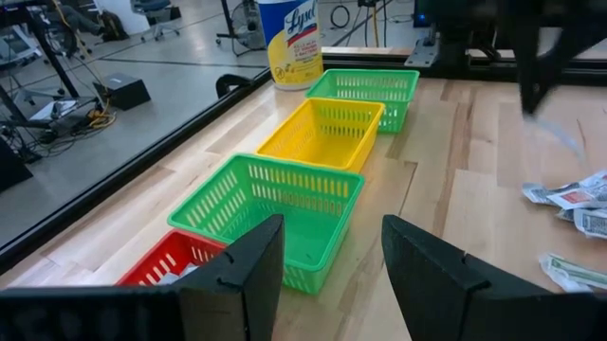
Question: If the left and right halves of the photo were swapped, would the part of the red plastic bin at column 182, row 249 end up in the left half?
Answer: No

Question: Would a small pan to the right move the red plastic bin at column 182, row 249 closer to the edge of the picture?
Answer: Yes

